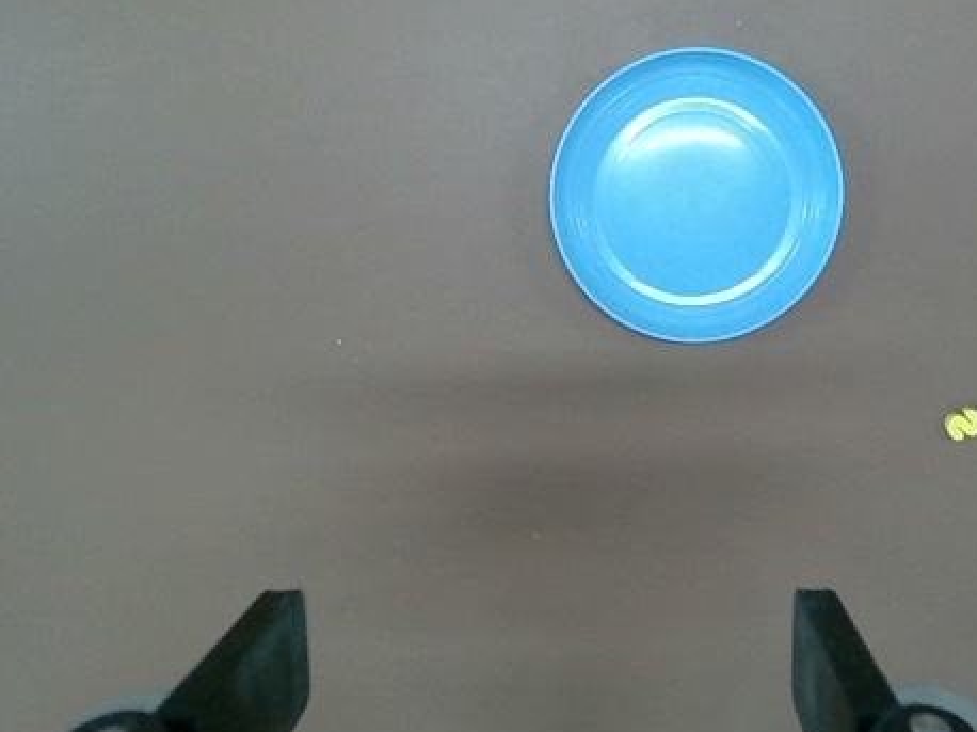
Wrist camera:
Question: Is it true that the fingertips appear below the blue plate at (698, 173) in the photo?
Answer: Yes.

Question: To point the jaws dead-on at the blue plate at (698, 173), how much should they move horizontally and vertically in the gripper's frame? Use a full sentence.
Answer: The end effector points straight at the blue plate at (698, 173) after shifting 75 millimetres right and 110 millimetres up.

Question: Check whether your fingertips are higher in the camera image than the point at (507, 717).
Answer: Yes.

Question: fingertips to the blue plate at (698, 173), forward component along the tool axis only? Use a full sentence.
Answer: The approach depth from the fingertips to the blue plate at (698, 173) is about 417 millimetres.

